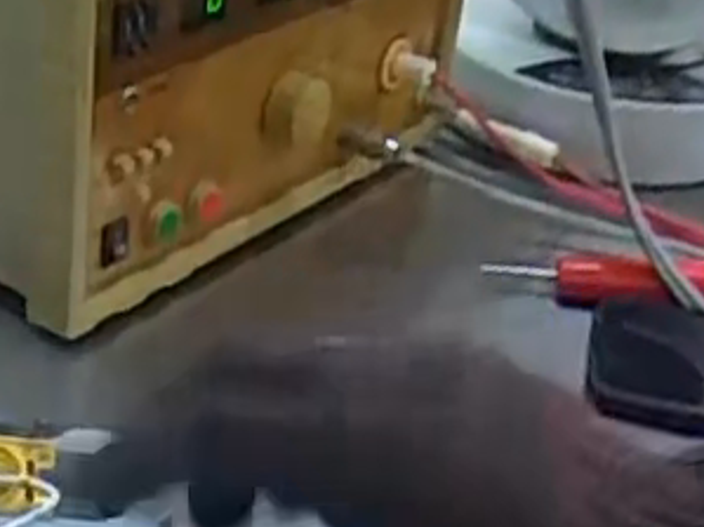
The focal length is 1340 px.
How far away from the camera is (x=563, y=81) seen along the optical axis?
80.1 centimetres

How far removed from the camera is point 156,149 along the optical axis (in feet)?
1.856

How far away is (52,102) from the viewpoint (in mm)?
517

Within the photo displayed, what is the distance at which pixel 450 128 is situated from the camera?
787 millimetres

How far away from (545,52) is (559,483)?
0.522 metres

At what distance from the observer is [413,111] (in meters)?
0.765

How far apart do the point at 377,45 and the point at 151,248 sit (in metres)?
0.227

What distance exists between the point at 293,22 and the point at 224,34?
5.9 cm

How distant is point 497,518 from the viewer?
338mm

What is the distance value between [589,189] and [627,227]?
4.5 cm

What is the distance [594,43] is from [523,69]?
72 mm

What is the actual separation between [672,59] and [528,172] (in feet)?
0.433

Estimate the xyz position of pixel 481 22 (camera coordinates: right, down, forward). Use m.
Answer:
(0.076, -0.146, 0.833)

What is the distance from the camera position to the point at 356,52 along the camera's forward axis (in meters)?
0.751

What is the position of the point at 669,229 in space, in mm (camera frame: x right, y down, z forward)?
(162, -18, 730)

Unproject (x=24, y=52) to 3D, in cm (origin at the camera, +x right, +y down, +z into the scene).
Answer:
(-12.5, -8.1, 50.2)

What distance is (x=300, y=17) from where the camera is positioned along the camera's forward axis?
653mm

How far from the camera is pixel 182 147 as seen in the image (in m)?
0.583
